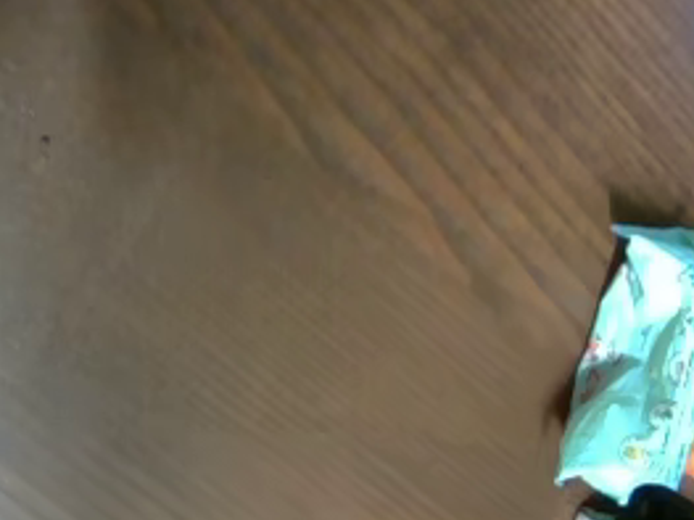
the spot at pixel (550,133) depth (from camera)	36.1 centimeters.
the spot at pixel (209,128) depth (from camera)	30.4 centimeters.
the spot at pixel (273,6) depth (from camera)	30.7 centimeters.
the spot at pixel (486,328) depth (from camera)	36.3 centimeters.
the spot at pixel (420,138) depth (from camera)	33.8 centimeters.
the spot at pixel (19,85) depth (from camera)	27.5 centimeters.
